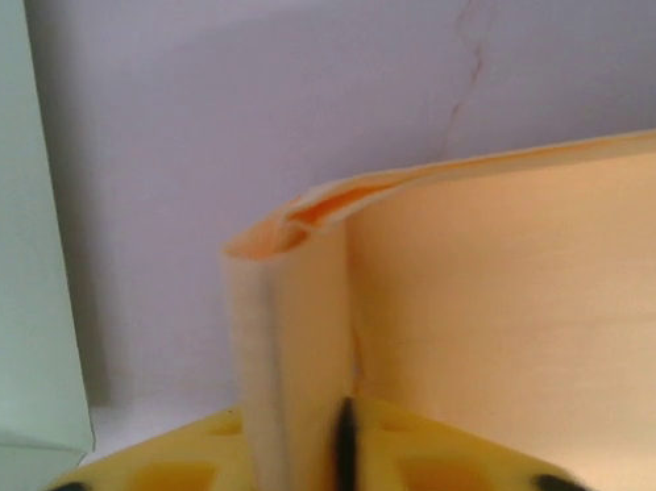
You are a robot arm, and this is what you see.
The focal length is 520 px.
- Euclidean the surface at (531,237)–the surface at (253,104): 2.4 inches
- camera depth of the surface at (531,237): 3.9 inches
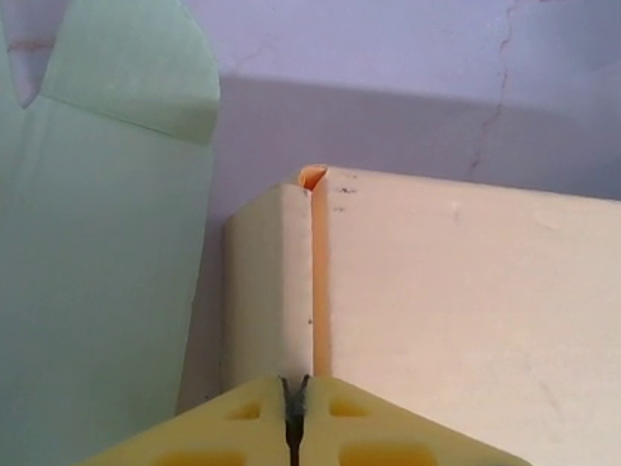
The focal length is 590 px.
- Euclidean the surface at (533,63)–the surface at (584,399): 6.0 inches
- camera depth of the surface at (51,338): 4.3 inches
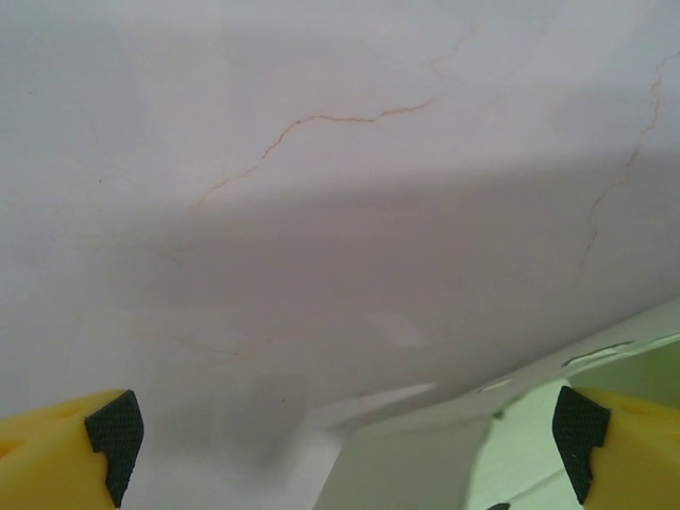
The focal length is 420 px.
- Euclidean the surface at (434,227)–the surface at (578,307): 3.0 inches
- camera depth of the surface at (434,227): 7.7 inches
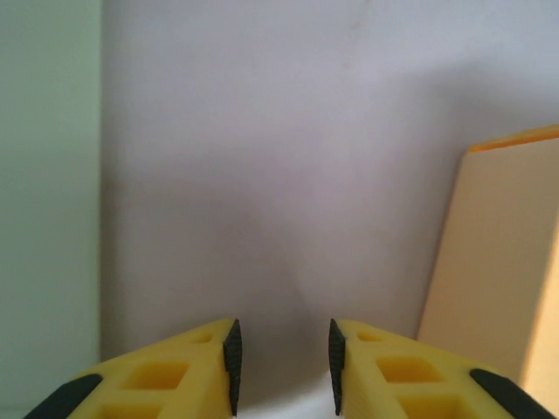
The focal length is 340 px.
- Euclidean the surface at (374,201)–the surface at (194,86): 2.4 inches
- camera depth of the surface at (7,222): 3.2 inches
